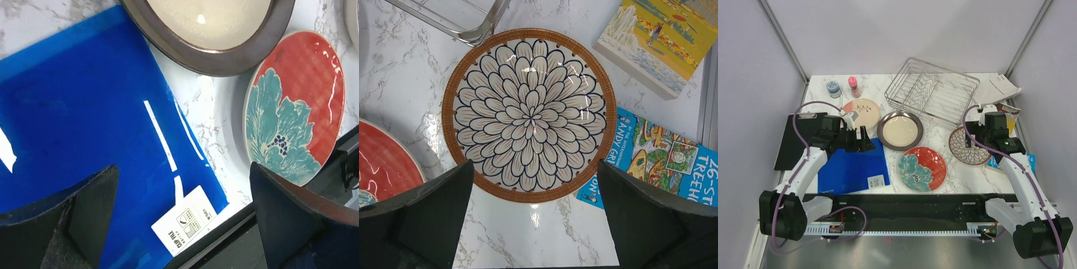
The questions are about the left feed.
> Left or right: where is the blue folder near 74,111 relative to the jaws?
left
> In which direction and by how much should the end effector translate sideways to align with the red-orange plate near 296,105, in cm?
right by 16.0 cm
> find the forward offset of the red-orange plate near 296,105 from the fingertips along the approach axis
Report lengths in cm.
18.1 cm
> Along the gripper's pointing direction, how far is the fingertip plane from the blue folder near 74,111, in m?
0.071 m
